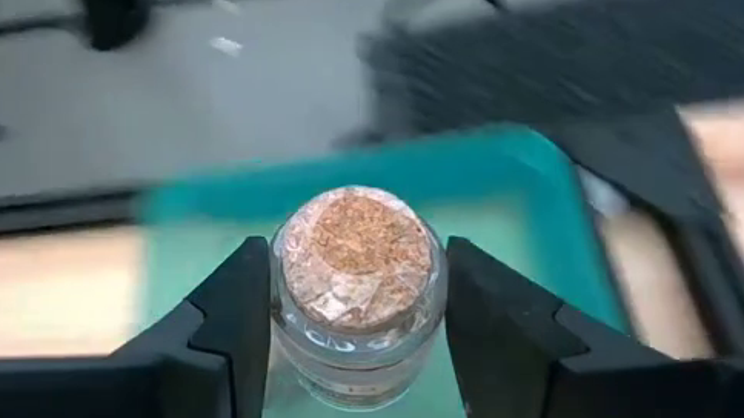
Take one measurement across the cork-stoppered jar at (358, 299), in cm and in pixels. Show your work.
True size ≈ 5.0 cm
Opposite edges: (358, 186), (358, 408)
Size in the image = 408 - 186 = 222 px
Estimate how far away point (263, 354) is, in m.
0.073
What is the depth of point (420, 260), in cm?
9.5
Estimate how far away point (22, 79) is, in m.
1.562
